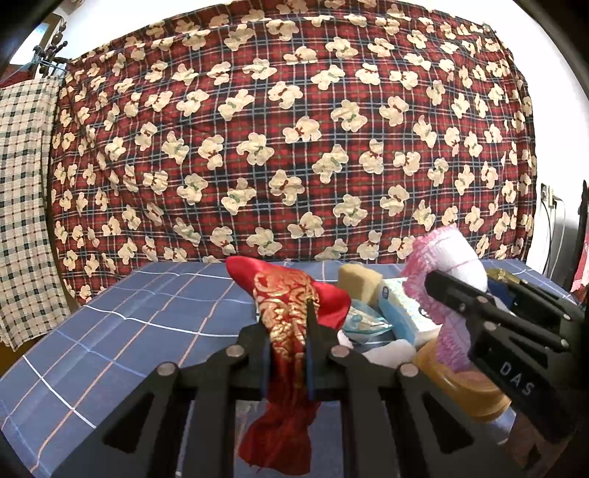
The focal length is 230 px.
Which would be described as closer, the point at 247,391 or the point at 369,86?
the point at 247,391

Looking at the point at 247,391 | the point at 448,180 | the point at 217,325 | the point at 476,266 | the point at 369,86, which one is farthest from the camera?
the point at 448,180

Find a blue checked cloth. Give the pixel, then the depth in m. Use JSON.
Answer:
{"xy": [122, 324], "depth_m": 0.265}

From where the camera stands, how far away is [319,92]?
38.5 cm

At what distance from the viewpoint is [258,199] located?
46.8 centimetres

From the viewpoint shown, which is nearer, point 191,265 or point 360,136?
point 360,136

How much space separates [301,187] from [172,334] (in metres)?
0.36

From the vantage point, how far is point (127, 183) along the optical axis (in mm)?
456

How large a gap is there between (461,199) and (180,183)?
0.71m

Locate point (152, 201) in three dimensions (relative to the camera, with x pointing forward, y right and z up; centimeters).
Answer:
(47.0, -33.1, 12.3)

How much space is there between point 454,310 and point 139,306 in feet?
1.39

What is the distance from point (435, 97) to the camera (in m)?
0.36

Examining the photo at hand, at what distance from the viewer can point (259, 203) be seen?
1.544 ft

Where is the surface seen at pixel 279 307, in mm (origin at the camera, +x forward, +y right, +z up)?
(95, -4, -24)

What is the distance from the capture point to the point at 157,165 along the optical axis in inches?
17.28

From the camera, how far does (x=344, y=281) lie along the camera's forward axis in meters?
0.35

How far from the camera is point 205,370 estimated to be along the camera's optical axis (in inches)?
2.63

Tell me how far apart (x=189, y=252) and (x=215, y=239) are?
97mm
